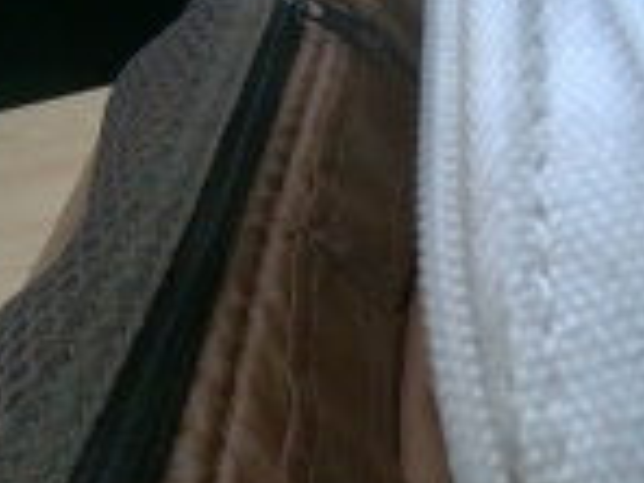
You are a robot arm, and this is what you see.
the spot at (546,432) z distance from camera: 6.2 cm
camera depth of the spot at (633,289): 6.6 cm
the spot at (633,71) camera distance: 7.6 cm
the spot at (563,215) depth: 7.0 cm
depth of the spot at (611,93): 7.5 cm
